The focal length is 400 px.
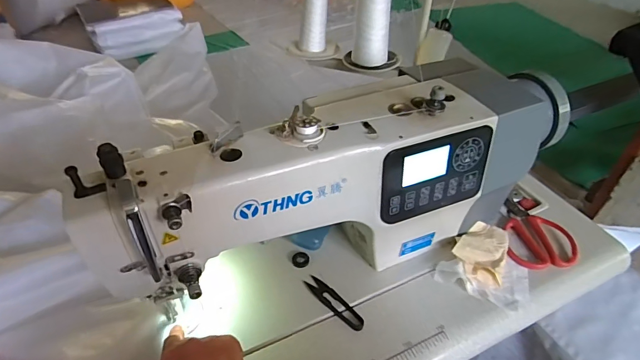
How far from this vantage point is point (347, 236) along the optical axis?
61.5 cm

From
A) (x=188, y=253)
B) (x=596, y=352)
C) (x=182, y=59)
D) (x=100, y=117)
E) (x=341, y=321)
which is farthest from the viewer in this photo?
(x=182, y=59)

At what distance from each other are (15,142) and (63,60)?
3.059 feet

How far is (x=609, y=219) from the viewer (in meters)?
1.529

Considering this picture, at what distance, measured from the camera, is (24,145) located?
104.5cm

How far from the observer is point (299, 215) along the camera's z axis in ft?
1.408

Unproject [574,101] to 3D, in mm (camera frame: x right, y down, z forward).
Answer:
(1051, -323, 1640)

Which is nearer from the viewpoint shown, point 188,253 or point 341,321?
point 188,253

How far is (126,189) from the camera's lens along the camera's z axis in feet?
1.056

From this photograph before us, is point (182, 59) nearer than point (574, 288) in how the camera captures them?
No

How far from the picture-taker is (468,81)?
0.536 metres

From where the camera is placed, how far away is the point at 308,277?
56.0cm

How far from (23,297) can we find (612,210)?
1.790 metres

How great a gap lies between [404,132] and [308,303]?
26.3 cm

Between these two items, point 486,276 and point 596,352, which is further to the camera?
point 596,352

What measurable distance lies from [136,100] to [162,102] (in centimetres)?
11.9

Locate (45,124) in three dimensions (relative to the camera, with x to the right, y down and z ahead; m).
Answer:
(-0.728, -0.147, 1.055)

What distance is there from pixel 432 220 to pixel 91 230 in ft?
1.350

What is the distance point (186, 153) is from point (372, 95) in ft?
0.774

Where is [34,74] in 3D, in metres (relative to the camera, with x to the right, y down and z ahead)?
(-1.235, -0.456, 1.717)

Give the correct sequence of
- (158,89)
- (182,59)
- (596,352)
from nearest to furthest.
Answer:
(596,352) → (158,89) → (182,59)

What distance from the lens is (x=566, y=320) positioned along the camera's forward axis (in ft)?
2.409

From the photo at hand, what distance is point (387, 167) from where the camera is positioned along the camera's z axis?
44.0 cm
